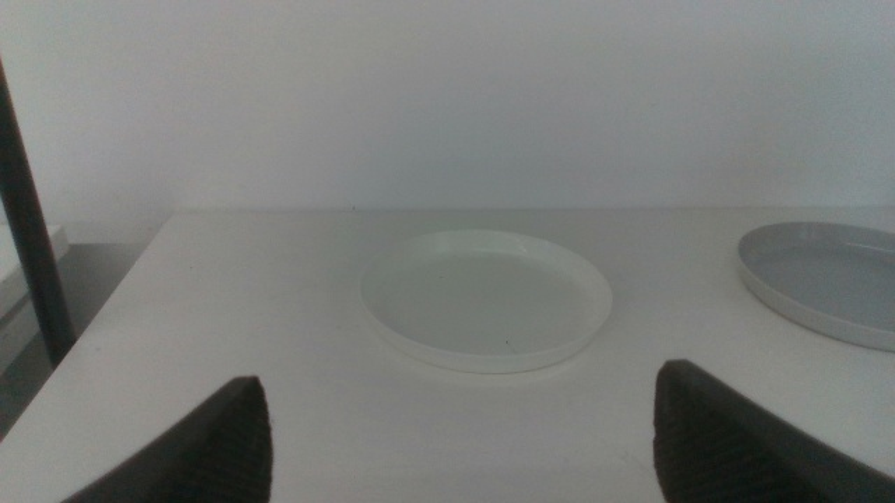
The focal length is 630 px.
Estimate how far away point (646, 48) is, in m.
0.593
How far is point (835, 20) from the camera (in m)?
0.586
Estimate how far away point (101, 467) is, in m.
0.328
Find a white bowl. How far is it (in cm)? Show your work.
Position in the image: (487, 296)
Edge pixels: (362, 301), (611, 301)
Size in pixels = 611 − 362 = 249 px
Actual size ≈ 18.2 cm
Depth = focal length × actual size ÷ size in pixels = 630 × 18.2 ÷ 249 = 46.0 cm
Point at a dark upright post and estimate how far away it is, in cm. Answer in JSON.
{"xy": [30, 222], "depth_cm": 39.4}
